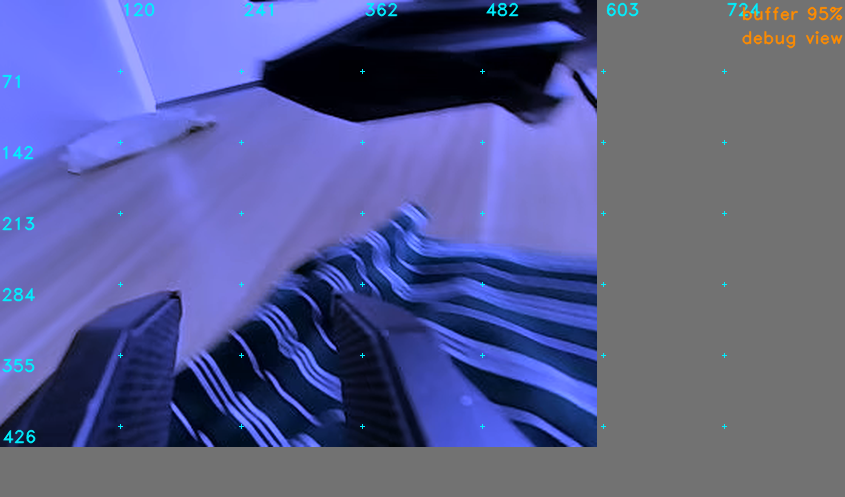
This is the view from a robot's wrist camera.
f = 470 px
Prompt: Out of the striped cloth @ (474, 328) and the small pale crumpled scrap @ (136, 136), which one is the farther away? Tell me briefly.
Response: The small pale crumpled scrap is the farther one.

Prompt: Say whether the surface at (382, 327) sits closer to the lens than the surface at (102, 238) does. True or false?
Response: true

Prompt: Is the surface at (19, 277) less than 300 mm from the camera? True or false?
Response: false

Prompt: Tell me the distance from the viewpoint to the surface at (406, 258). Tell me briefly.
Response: Close to 265 mm.

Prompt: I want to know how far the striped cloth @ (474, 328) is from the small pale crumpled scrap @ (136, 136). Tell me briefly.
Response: Just about 567 mm.

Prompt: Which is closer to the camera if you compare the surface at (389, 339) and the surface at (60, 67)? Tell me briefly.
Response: Going with the surface at (389, 339).

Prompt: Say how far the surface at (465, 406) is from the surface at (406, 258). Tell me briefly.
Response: Roughly 205 mm.

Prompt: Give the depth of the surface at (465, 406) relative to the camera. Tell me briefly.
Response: 64 mm from the camera.

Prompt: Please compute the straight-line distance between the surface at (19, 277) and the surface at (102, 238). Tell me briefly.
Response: Roughly 78 mm in a straight line.

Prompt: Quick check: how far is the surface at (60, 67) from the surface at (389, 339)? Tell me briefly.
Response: I'd say 923 mm.

